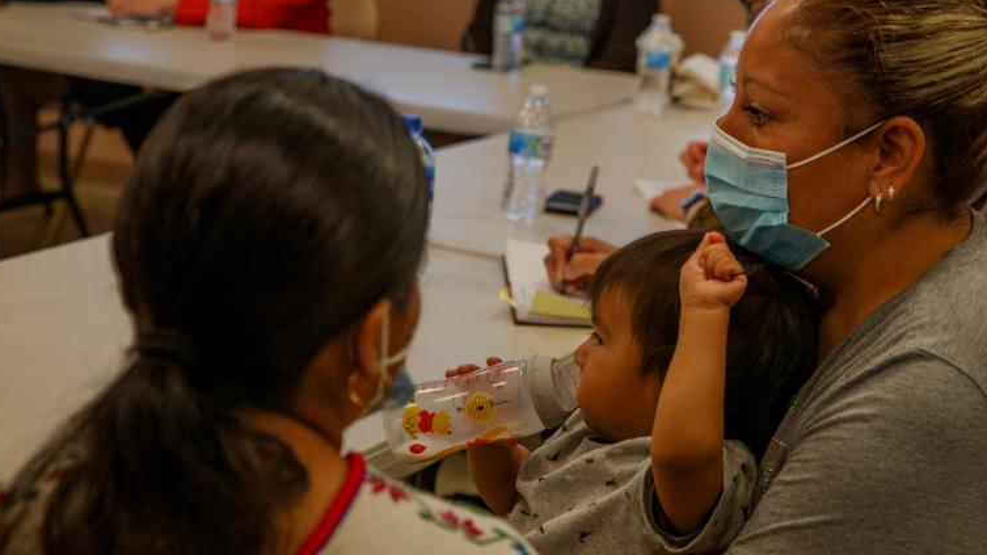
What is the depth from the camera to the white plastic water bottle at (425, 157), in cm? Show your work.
Opposite edges: (405, 114), (433, 200)
Physical span across the view ≈ 13.7 cm
Apparent span = √((433 - 405)² + (200 - 114)²) = 90 px
Focal length ≈ 1380 px
Depth = focal length × physical span / apparent span = 1380 × 13.7 / 90 = 210.1 cm
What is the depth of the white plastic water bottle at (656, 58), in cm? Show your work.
Opposite edges: (666, 14), (641, 112)
Physical span across the view ≈ 26.8 cm
Apparent span = √((666 - 641)² + (112 - 14)²) = 101 px
Depth = focal length × physical span / apparent span = 1380 × 26.8 / 101 = 366.2 cm
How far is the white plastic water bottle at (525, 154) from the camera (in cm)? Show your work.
Opposite edges: (537, 85), (520, 223)
Physical span across the view ≈ 25.9 cm
Apparent span = √((537 - 520)² + (223 - 85)²) = 139 px
Depth = focal length × physical span / apparent span = 1380 × 25.9 / 139 = 257.1 cm
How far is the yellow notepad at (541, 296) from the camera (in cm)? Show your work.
Opposite edges: (543, 243), (543, 325)
Physical span across the view ≈ 12.0 cm
Apparent span = 325 - 243 = 82 px
Depth = focal length × physical span / apparent span = 1380 × 12.0 / 82 = 202.0 cm
